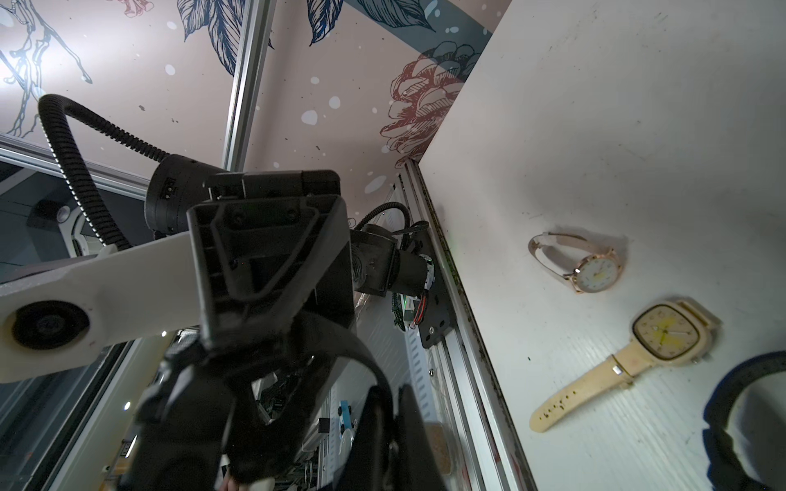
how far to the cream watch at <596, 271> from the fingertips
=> 19.6 cm
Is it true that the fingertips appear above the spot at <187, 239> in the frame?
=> no
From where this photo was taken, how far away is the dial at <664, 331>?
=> 17.4 cm
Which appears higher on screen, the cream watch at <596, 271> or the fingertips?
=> the cream watch at <596, 271>
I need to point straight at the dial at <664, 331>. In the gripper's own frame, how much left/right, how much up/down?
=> right by 17.3 cm / down by 3.7 cm
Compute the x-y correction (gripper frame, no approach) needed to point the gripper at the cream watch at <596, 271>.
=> right by 15.5 cm / down by 2.5 cm
